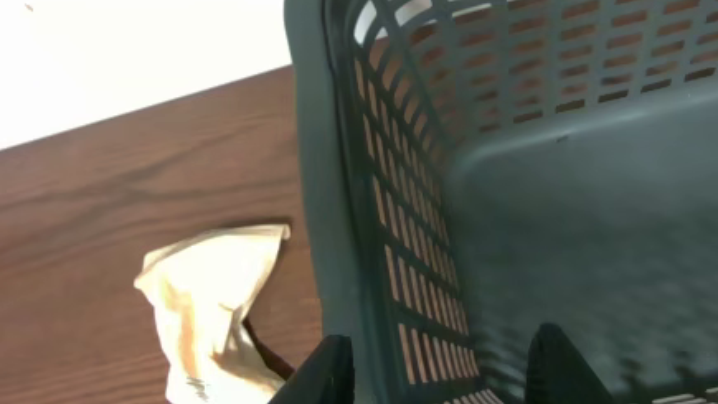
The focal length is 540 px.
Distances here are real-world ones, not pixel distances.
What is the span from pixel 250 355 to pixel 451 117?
10.40 inches

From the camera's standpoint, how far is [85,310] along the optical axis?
0.55 m

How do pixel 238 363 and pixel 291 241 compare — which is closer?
pixel 238 363

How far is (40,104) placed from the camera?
0.59m

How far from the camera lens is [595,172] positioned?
16.81 inches

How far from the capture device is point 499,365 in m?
0.40

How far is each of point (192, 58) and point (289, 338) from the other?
300 mm

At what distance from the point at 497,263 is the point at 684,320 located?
141 mm

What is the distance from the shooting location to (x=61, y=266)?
58.0cm

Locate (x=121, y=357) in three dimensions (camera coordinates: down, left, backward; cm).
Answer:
(14.4, 22.0, -52.7)

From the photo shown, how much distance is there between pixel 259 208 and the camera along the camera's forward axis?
54.1cm

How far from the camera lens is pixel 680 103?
425 millimetres

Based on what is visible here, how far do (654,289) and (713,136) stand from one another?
140mm

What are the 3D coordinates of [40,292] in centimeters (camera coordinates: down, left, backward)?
(9.1, 32.1, -57.6)

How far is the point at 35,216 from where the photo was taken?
0.61m

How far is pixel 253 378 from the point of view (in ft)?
1.46

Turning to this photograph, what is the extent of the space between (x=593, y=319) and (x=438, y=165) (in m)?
0.17

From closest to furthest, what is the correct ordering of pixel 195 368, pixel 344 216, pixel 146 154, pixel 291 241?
pixel 344 216, pixel 195 368, pixel 291 241, pixel 146 154

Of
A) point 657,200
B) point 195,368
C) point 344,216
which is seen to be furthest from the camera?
point 195,368

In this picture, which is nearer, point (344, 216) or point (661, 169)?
point (344, 216)

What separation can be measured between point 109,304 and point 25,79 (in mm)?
239

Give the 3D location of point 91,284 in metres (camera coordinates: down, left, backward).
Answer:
(0.081, 0.265, -0.562)

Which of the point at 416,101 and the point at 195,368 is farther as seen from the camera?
the point at 195,368
